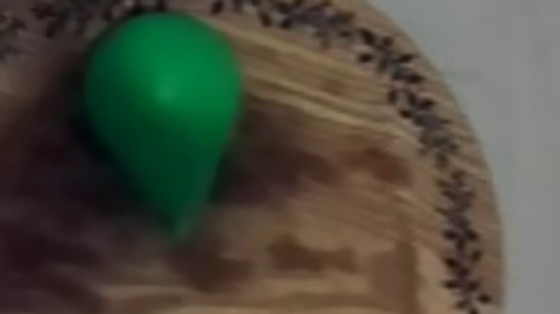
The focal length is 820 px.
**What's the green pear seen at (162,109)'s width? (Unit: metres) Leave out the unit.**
0.061

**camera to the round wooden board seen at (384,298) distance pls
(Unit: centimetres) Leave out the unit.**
38.4

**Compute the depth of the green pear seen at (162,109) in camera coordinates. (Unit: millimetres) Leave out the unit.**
297

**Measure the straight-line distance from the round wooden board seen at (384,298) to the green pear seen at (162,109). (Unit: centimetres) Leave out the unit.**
15.1

